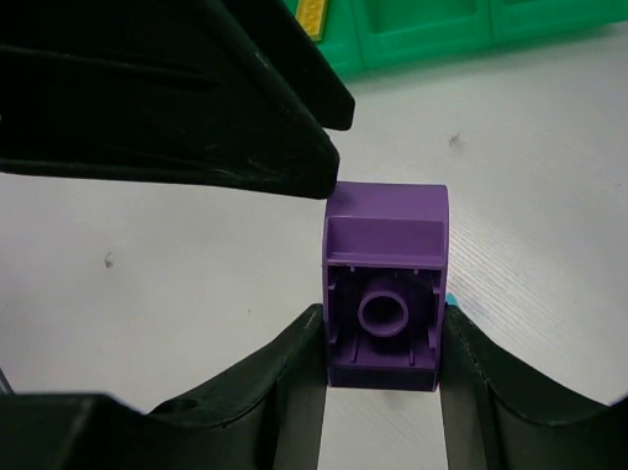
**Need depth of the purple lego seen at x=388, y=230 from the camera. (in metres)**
Its depth is about 0.122m.

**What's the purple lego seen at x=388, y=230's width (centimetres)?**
Looks like 3.1cm.

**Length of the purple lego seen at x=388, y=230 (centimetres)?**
5.7cm end to end.

